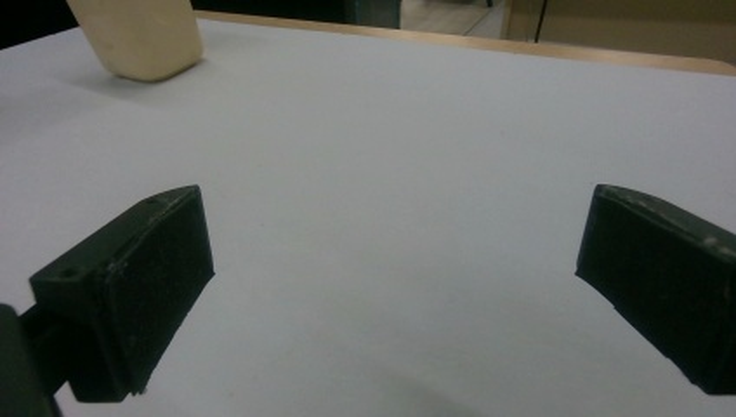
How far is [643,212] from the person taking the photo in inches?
2.62

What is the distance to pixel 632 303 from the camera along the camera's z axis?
7.0cm

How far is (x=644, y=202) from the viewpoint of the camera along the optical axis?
2.72 inches

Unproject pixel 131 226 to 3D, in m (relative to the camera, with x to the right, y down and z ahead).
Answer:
(-0.044, 0.003, 0.070)

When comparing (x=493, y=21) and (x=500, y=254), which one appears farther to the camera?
(x=493, y=21)

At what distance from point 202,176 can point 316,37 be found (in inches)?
11.07

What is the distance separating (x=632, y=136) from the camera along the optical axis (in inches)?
10.00

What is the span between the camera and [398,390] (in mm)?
140

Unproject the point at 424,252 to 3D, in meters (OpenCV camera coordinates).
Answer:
(0.029, 0.022, 0.190)

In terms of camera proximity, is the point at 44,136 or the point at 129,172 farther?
the point at 44,136

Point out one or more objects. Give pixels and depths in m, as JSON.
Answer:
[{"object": "cup", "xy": [138, 35], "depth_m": 0.342}]

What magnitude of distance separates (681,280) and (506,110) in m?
0.255

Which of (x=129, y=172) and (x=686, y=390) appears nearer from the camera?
(x=686, y=390)

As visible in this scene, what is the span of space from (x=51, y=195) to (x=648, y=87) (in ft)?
1.474

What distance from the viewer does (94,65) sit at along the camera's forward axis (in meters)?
0.429

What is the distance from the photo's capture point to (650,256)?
0.065m

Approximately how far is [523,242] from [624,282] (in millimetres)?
123

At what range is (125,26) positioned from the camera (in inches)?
13.21
